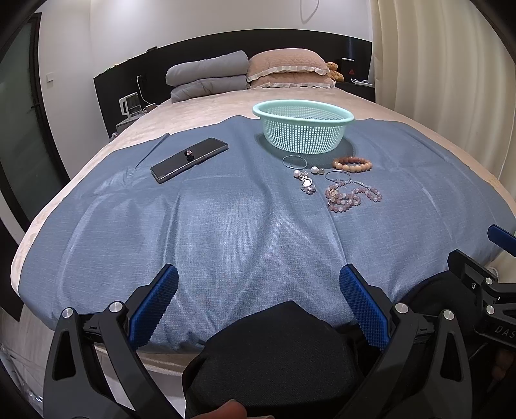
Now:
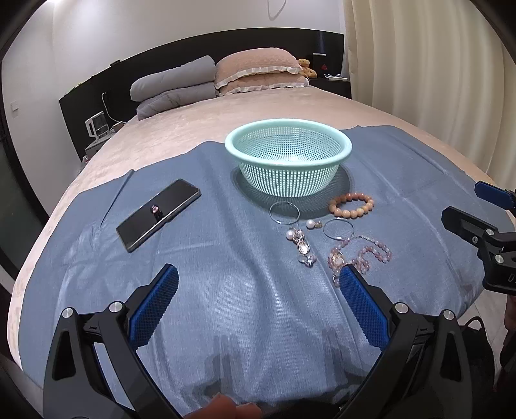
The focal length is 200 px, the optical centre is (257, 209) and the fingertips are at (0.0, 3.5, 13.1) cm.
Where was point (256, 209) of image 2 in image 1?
[272, 157]
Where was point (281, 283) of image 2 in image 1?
[284, 198]
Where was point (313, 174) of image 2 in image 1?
[319, 132]
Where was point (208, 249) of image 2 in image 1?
[230, 178]
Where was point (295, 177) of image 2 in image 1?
[305, 132]
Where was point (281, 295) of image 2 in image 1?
[283, 205]
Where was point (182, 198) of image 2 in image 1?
[212, 149]
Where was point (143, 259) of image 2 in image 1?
[172, 185]
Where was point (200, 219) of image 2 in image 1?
[225, 162]
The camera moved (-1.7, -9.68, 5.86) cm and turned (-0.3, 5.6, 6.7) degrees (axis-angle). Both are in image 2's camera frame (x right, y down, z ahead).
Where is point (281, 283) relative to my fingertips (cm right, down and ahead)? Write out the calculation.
Same point in image 1: (284, 198)
Lens distortion: small
Without the rotation = (284, 198) rotated by (0.3, -5.6, -6.7) degrees = (263, 195)
Parallax in y = 195 - 283 = -88 px
Pixels from centre = 195 - 209 = -14 px
Depth = (focal length * move down - pixels from centre * move ahead) / parallax = (200 * (-9.68) - (-14) * 5.86) / (-88) = (-1936 - (-82.04)) / (-88) = -1853.96 / (-88) = 21.1 cm
Right of the camera ~ 2.7 cm
Down from the camera ~ 8.3 cm
Offset = (right, down, depth) - fingertips = (2.7, 8.3, 21.1) - (0.0, 3.5, 13.1) = (2.7, 4.8, 8.0) cm
Between the fingers? no
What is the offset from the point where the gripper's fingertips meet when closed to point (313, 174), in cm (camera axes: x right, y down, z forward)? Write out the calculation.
Same point in image 1: (319, 132)
Lens distortion: too large to triangulate
Estimated depth ~ 25.2 cm
Right of the camera ~ 7.4 cm
Down from the camera ~ -4.6 cm
Offset = (right, down, depth) - fingertips = (7.4, -4.6, 25.2) - (0.0, 3.5, 13.1) = (7.4, -8.1, 12.1) cm
Between the fingers? no
